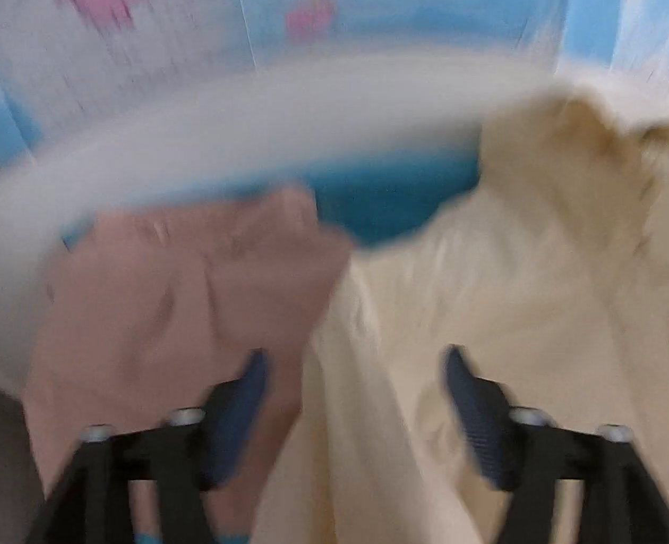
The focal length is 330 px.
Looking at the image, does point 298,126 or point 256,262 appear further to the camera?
point 298,126

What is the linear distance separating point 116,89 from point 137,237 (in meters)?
0.120

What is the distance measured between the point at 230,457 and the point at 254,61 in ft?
0.729

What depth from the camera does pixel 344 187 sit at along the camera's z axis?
26.2 centimetres

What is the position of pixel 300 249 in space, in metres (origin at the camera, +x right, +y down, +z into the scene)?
(-0.020, -0.013, 0.191)

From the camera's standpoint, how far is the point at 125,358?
0.518ft

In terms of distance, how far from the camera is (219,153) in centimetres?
23.9

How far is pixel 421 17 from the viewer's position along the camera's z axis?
165 millimetres

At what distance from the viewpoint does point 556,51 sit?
0.569ft

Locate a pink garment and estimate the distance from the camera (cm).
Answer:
[166, 308], 17.8 cm

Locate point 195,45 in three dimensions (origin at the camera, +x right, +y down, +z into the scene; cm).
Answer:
(-9.6, -15.0, 16.6)

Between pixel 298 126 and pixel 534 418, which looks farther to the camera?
pixel 298 126

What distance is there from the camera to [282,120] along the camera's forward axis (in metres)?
0.224

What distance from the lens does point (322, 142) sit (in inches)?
9.52

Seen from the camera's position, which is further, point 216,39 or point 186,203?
point 186,203

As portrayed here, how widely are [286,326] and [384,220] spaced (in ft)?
0.484

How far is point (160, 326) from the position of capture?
0.169 m

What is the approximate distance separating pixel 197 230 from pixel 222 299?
0.082 metres

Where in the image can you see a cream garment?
(538, 308)
